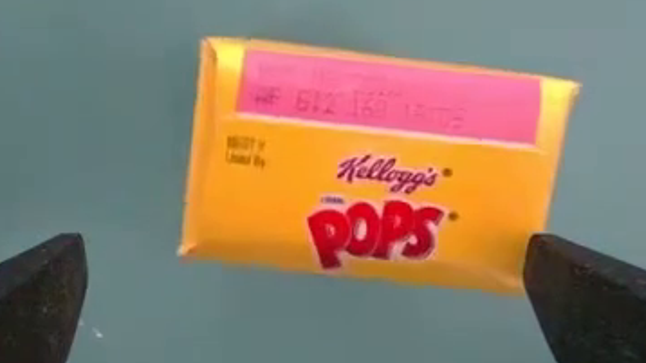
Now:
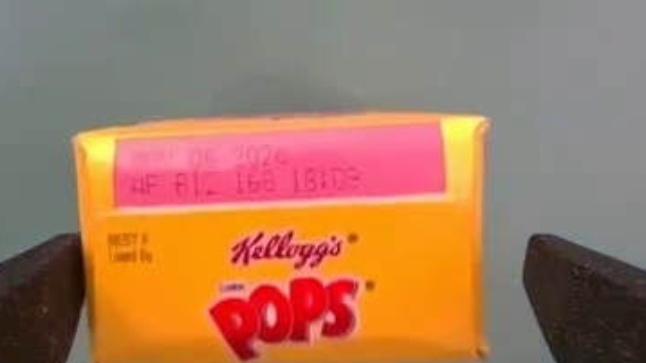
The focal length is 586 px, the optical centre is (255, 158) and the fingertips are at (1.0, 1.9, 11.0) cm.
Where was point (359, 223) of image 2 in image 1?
[455, 160]
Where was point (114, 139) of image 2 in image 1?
[244, 49]
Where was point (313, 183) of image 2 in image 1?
[420, 117]
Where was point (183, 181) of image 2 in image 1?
[304, 98]
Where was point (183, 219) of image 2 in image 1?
[299, 132]
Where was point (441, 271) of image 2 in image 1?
[516, 213]
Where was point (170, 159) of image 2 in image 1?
[295, 76]
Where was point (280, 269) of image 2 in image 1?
[378, 191]
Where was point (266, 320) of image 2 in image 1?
[356, 234]
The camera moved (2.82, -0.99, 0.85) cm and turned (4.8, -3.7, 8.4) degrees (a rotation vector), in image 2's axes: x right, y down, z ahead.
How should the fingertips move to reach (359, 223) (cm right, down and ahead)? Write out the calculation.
Match in image 1: (455, 160)
Lens distortion: small
With the camera's turn undone = (455, 160) rotated by (-4.8, 3.7, -8.4) degrees = (500, 177)
Shift in x = 500 − 359 = 141 px
Pixels from centre = 500 − 255 = 245 px
Depth = (focal length × move right − pixels from centre × move ahead) ÷ shift = (586 × 2.82 − 245 × 0.85) ÷ 141 = (1652.52 − 208.25) ÷ 141 = 1444.27 ÷ 141 = 10.2 cm
Right of the camera = (x − centre x) × depth ÷ focal length = (359 − 255) × 10.2 ÷ 586 = 1.8 cm
Down from the camera = (y − centre y) × depth ÷ focal length = (223 − 158) × 10.2 ÷ 586 = 1.1 cm
From the fingertips = (right, down, depth) − fingertips = (1.8, 1.1, 10.2) − (1.0, 1.9, 11.0) = (0.8, -0.8, -0.8) cm
Between the fingers? yes
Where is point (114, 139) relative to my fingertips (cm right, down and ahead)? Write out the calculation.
Match in image 1: (244, 49)
Lens distortion: small
With the camera's turn undone = (244, 49) rotated by (-4.8, 3.7, -8.4) degrees = (270, 99)
Shift in x = 270 − 114 = 156 px
Pixels from centre = 270 − 255 = 15 px
Depth = (focal length × move right − pixels from centre × move ahead) ÷ shift = (586 × 2.82 − 15 × 0.85) ÷ 156 = (1652.52 − 12.75) ÷ 156 = 1639.77 ÷ 156 = 10.5 cm
Right of the camera = (x − centre x) × depth ÷ focal length = (114 − 255) × 10.5 ÷ 586 = -2.5 cm
Down from the camera = (y − centre y) × depth ÷ focal length = (139 − 158) × 10.5 ÷ 586 = -0.3 cm
From the fingertips = (right, down, depth) − fingertips = (-2.5, -0.3, 10.5) − (1.0, 1.9, 11.0) = (-3.5, -2.2, -0.5) cm
Between the fingers? no
